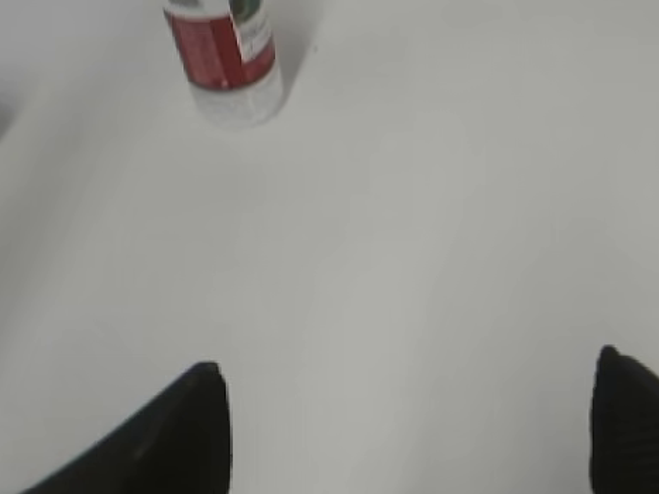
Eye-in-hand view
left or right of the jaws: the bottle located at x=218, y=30 The answer is left.
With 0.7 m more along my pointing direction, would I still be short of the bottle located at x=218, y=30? No
